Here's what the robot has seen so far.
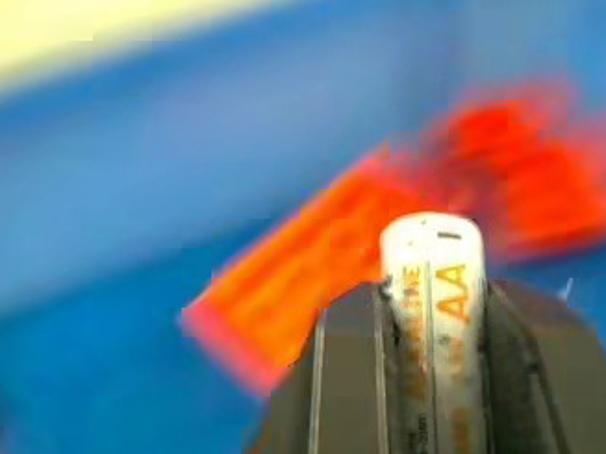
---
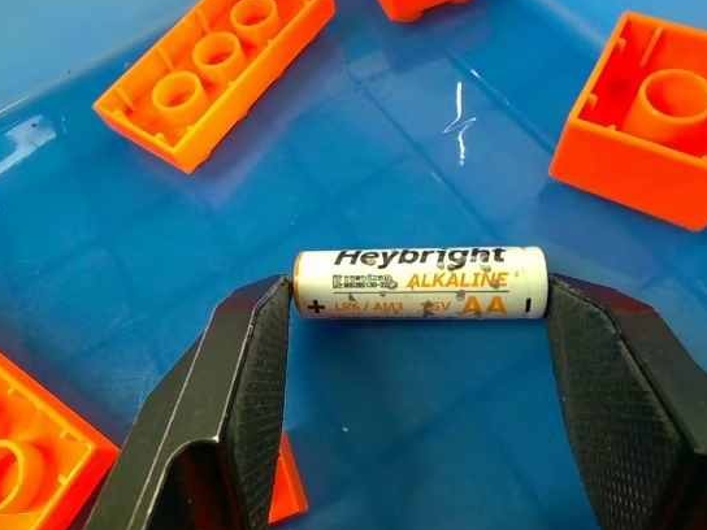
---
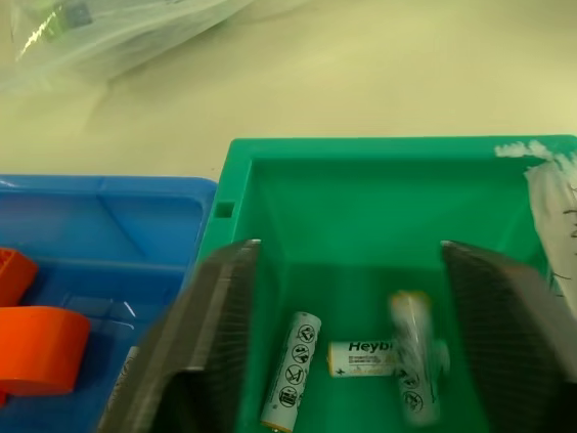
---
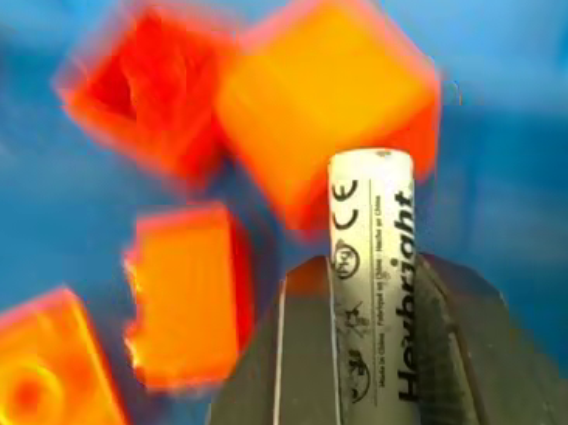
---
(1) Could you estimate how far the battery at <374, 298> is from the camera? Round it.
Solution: Roughly 9 cm
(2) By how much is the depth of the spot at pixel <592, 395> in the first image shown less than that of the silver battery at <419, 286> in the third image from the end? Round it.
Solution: 4 cm
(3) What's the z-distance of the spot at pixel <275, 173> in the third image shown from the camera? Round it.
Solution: Roughly 16 cm
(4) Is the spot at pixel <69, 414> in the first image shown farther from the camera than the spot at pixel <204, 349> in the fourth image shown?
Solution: Yes
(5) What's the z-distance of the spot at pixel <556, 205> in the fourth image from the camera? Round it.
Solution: Roughly 13 cm
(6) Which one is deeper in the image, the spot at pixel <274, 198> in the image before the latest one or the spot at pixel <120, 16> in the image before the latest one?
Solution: The spot at pixel <120, 16> in the image before the latest one
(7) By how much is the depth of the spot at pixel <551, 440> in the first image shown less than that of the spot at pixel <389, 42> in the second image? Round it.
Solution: 9 cm
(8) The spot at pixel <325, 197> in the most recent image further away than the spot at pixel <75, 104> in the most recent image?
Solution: No
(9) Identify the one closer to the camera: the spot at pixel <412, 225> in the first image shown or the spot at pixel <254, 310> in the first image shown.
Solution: The spot at pixel <412, 225> in the first image shown
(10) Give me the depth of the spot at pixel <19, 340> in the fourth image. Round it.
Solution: Roughly 12 cm
